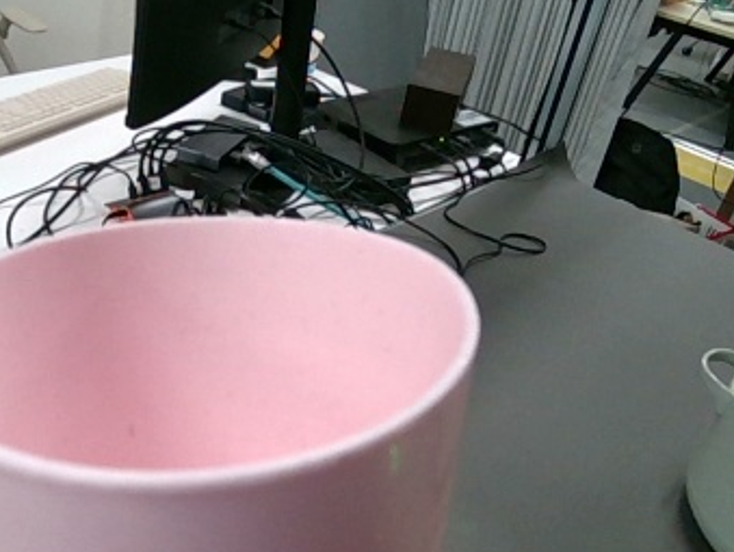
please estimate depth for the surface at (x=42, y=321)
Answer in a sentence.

It's 11.6 centimetres away.

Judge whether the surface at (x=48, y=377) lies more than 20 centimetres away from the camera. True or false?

false

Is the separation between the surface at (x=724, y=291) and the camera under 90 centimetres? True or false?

false

